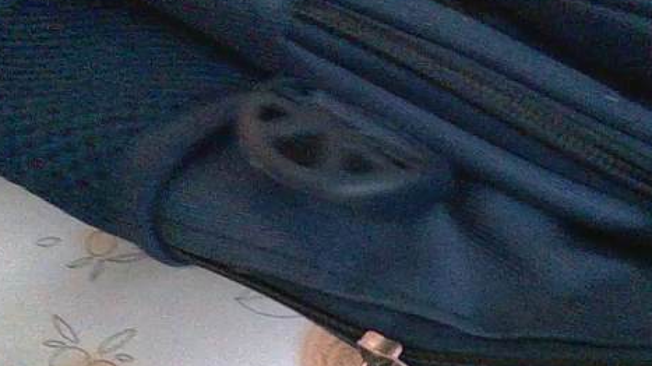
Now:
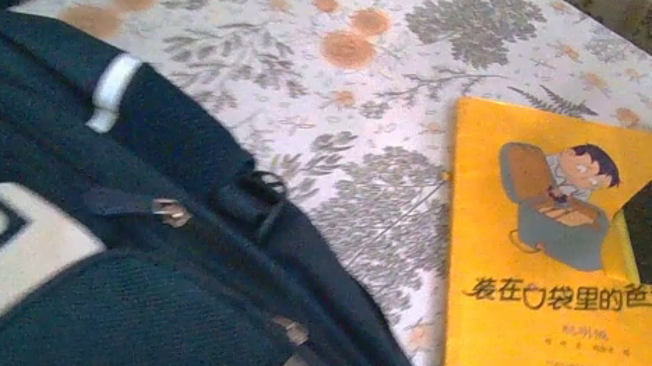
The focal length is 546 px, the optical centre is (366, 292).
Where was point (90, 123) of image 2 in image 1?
out of view
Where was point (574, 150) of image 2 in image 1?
out of view
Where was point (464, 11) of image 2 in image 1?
out of view
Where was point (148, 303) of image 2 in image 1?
out of view
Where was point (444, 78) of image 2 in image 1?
out of view
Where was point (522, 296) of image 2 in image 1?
out of view
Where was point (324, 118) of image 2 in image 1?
out of view
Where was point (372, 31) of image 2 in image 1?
out of view
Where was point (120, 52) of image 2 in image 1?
out of view
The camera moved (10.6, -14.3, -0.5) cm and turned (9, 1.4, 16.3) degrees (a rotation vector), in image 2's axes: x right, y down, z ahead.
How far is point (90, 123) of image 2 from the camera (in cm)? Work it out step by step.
In image 1: out of view, so can't triangulate
Depth by eye ≈ 27.0 cm
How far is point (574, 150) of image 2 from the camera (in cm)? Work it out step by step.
In image 1: out of view, so can't triangulate
Depth by eye ≈ 36.6 cm
